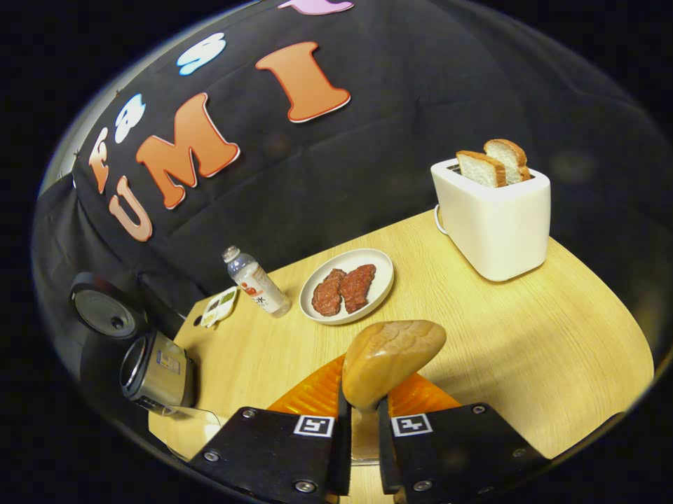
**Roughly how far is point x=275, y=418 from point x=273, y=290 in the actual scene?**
40.9 cm

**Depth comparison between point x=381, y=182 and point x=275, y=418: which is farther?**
Point x=381, y=182

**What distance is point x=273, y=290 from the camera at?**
45.7 cm

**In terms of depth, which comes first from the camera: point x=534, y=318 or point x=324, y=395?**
Point x=324, y=395

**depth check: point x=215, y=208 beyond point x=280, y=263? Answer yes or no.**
No

